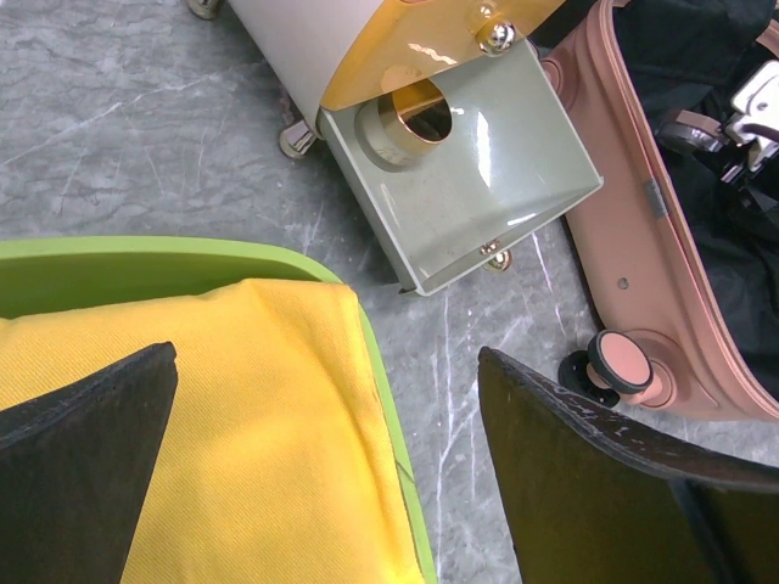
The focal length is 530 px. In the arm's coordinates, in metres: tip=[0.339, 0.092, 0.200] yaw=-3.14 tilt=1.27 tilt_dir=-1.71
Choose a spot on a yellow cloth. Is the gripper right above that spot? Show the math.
Yellow cloth: at (273, 507)
Where the gripper would land: (234, 406)
Error right in the picture ≈ 0.021 m
Error up in the picture ≈ -0.044 m
Picture right, in the arm's axes = (cos(yaw), sin(yaw)) = (cos(-3.14), sin(-3.14)) = (-1.000, -0.002)
Picture up, in the arm's axes = (-sin(yaw), cos(yaw)) = (0.002, -1.000)
Move = error right × picture right + error up × picture up = 0.021 × (-1.000, -0.002) + (-0.044) × (0.002, -1.000) = (-0.021, 0.044) m
New position = tip + move = (0.339, 0.092) + (-0.021, 0.044) = (0.318, 0.136) m
Length of the move = √((-0.021)² + 0.044²) = 0.049 m
Lined up (within 0.02 m)? 0.049 ≥ 0.02, so no
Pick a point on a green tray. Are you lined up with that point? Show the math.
Green tray: at (33, 276)
Where the gripper would land: (234, 406)
Error right in the picture ≈ -0.092 m
Error up in the picture ≈ 0.049 m
Picture right, in the arm's axes = (cos(yaw), sin(yaw)) = (cos(-3.14), sin(-3.14)) = (-1.000, -0.002)
Picture up, in the arm's axes = (-sin(yaw), cos(yaw)) = (0.002, -1.000)
Move = error right × picture right + error up × picture up = -0.092 × (-1.000, -0.002) + 0.049 × (0.002, -1.000) = (0.092, -0.049) m
New position = tip + move = (0.339, 0.092) + (0.092, -0.049) = (0.431, 0.043) m
Length of the move = √(0.092² + (-0.049)²) = 0.104 m
Lined up (within 0.02 m)? 0.104 ≥ 0.02, so no
